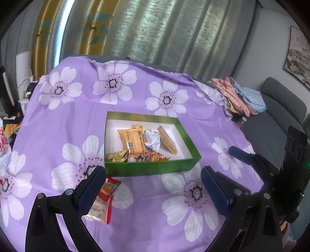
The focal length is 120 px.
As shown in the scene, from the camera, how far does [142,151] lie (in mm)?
342

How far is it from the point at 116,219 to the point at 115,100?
51.7cm

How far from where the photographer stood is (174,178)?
0.326 metres

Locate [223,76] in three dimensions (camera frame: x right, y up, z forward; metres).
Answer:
(0.832, 0.674, 1.128)

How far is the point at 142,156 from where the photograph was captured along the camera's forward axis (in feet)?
1.003

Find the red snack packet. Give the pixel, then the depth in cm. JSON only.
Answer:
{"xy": [104, 201], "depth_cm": 21.5}

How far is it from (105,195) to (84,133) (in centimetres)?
22.8

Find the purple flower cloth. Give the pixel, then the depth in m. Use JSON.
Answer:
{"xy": [63, 123], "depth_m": 0.327}

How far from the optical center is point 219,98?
26.85 inches

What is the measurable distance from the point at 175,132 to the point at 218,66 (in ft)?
3.700

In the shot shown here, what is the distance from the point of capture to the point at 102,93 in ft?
1.713

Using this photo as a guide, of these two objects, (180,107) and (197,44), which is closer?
(180,107)

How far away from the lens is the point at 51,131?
0.949 ft

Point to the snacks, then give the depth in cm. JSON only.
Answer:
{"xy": [141, 144], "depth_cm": 34.8}

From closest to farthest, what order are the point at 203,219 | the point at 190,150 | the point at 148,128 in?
the point at 203,219 → the point at 190,150 → the point at 148,128

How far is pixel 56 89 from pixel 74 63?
158mm

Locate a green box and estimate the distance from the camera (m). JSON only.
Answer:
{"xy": [150, 168], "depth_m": 0.288}

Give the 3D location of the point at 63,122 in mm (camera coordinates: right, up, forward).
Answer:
(-314, 33, 329)

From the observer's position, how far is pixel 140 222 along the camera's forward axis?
20.8 centimetres

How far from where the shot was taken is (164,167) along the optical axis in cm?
30.1

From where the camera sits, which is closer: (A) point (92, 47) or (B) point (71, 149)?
(B) point (71, 149)
